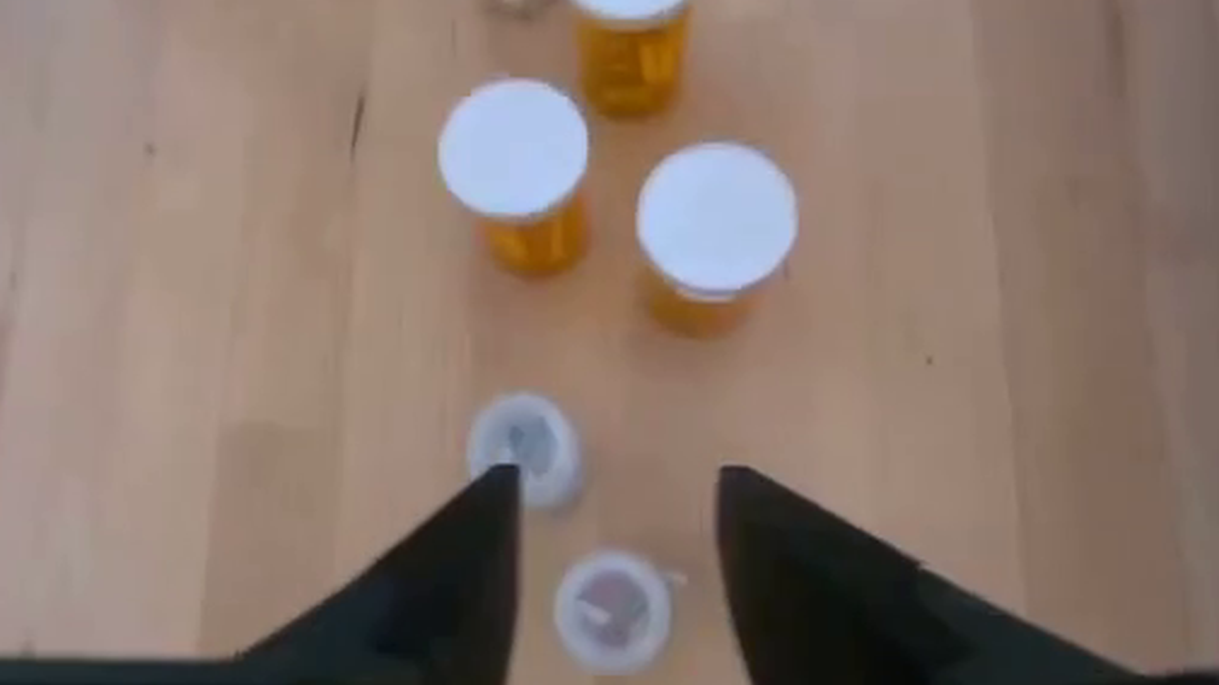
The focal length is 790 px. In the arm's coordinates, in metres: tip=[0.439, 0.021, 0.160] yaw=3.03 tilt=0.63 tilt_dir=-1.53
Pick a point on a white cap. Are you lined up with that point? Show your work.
White cap: at (512, 150)
Spot straight below the gripper: (635, 555)
Error right in the image ≈ -0.032 m
Error up in the image ≈ 0.116 m
Image right, in the arm's axes = (cos(yaw), sin(yaw)) = (cos(3.03), sin(3.03)) = (-0.994, 0.111)
Image up, in the arm's axes = (-sin(yaw), cos(yaw)) = (-0.111, -0.994)
Move = error right × image right + error up × image up = -0.032 × (-0.994, 0.111) + 0.116 × (-0.111, -0.994) = (0.019, -0.119) m
Goal = tip + move = (0.439, 0.021) + (0.019, -0.119) = (0.458, -0.098) m
Distance to move = √(0.019² + (-0.119)²) = 0.121 m
Lined up (within 0.02 m)? 0.121 ≥ 0.02, so no
